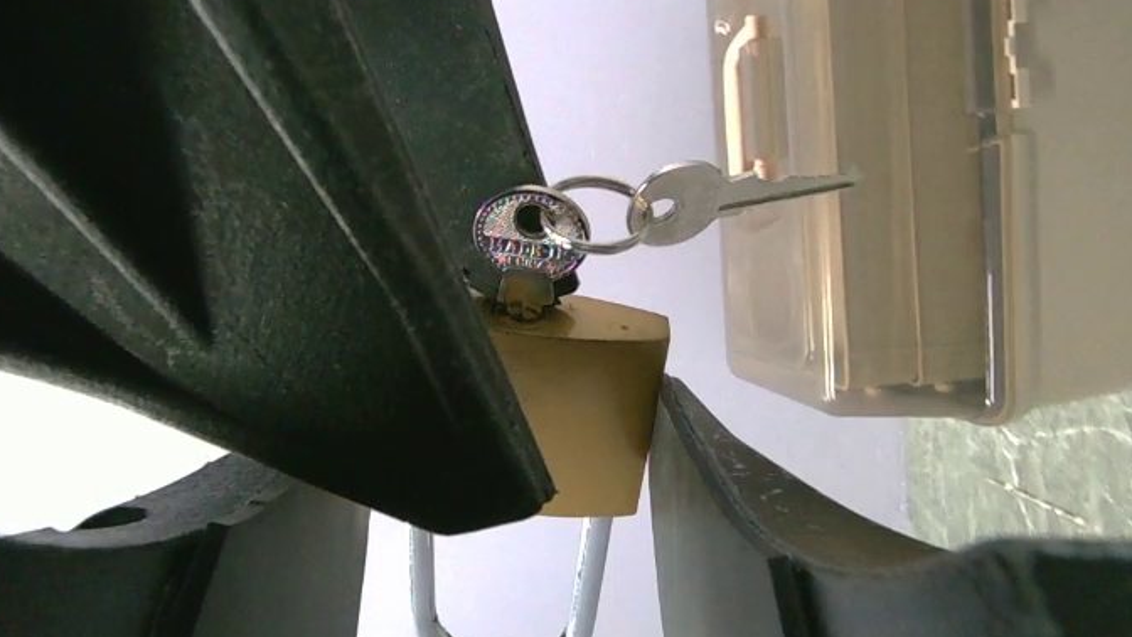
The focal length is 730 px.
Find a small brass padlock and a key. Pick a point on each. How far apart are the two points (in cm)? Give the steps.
Small brass padlock: at (585, 356), depth ≈ 13.1 cm
Key: at (534, 263), depth ≈ 13.1 cm
Offset in the image plane ≈ 1.9 cm
Depth offset = 13.1 - 13.1 = 0.0 cm
Total distance = √(offset in the image plane² + depth offset²) = √(1.9² + 0.0²) = 1.9 cm
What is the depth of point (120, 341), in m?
0.066
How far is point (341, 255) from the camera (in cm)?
6.2
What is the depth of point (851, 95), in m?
0.418
